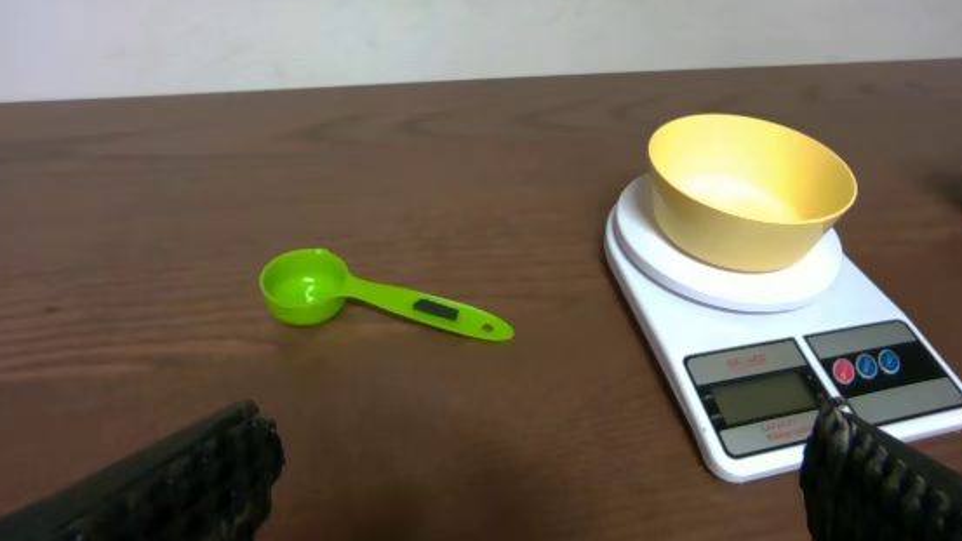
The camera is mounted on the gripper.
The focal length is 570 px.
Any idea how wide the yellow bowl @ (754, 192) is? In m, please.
0.114 m

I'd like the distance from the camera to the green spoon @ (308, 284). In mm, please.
327 mm

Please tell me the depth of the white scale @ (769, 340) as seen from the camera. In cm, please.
30.3 cm

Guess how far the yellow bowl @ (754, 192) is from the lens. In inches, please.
15.0 in

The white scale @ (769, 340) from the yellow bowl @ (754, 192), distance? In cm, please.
11.8 cm

